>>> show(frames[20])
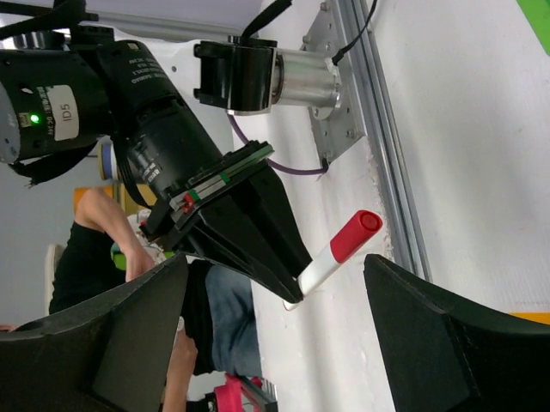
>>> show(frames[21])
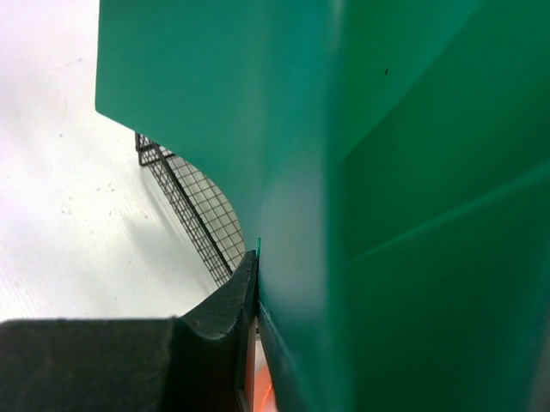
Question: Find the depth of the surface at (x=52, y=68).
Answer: roughly 43.7 cm

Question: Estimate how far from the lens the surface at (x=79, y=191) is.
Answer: roughly 39.3 cm

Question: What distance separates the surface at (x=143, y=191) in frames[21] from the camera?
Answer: roughly 41.9 cm

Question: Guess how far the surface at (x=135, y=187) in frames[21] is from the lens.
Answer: roughly 41.7 cm

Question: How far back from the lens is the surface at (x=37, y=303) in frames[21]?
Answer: roughly 34.1 cm

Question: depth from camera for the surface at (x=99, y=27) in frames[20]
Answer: roughly 24.7 cm

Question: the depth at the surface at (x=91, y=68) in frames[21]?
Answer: roughly 45.6 cm

